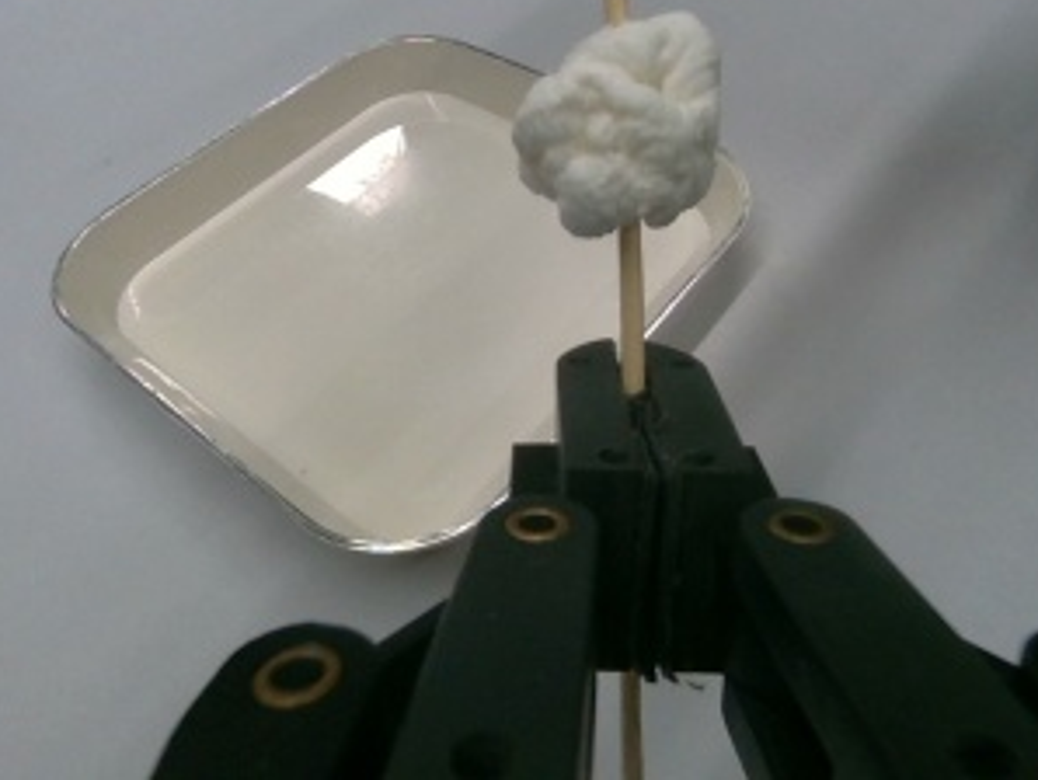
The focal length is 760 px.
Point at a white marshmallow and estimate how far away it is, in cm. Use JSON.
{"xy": [618, 123], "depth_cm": 8.8}
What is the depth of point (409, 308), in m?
0.21
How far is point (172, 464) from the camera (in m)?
0.18
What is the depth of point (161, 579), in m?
0.16
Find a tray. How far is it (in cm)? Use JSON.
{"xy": [88, 266], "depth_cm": 20.6}
